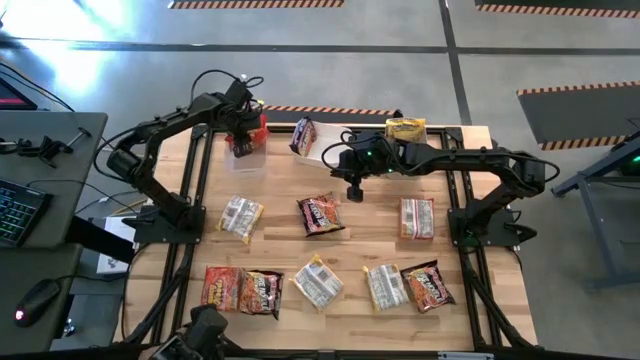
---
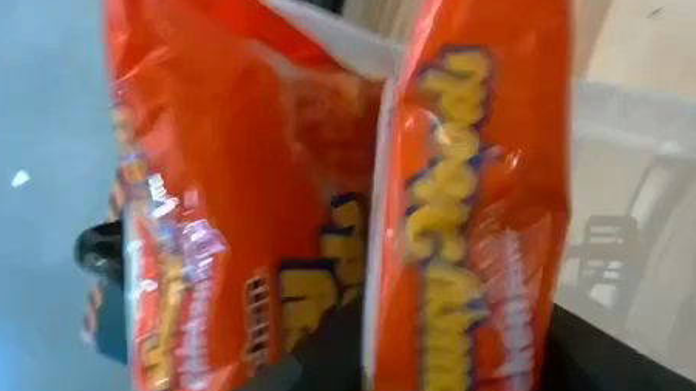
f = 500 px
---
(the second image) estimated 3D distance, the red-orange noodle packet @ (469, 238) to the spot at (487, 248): 3 millimeters
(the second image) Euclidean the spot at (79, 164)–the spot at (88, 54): 263 millimeters
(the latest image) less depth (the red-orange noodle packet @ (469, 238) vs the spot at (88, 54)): the red-orange noodle packet @ (469, 238)
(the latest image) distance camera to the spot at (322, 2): 191 millimeters
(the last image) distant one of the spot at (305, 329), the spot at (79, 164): the spot at (79, 164)
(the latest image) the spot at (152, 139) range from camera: 98 millimeters
